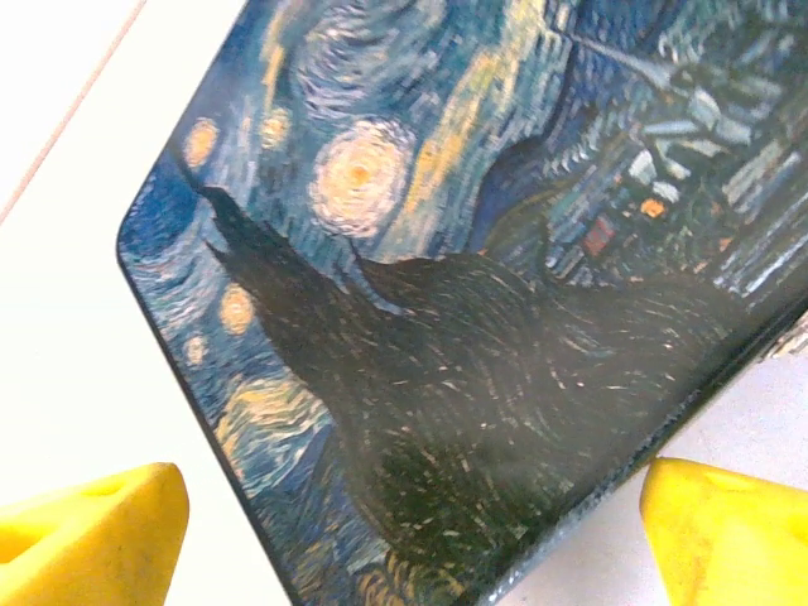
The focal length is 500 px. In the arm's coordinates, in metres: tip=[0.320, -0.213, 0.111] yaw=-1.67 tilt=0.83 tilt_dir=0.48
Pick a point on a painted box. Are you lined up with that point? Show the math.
Painted box: pixel (505, 253)
Going straight down, the gripper lands at: (441, 479)
Error right in the picture: about 0.018 m
Error up in the picture: about 0.046 m
Picture right, in the arm's axes = (cos(yaw), sin(yaw)) = (cos(-1.67), sin(-1.67)) = (-0.099, -0.995)
Picture up, in the arm's axes = (-sin(yaw), cos(yaw)) = (0.995, -0.099)
Move = error right * picture right + error up * picture up = 0.018 * (-0.099, -0.995) + 0.046 * (0.995, -0.099) = (0.044, -0.022) m
Goal = tip + move = (0.320, -0.213) + (0.044, -0.022) = (0.364, -0.235) m
Length of the move = sqrt(0.044^2 + (-0.022)^2) = 0.049 m
Lined up (within 0.02 m)? 0.049 >= 0.02, so no
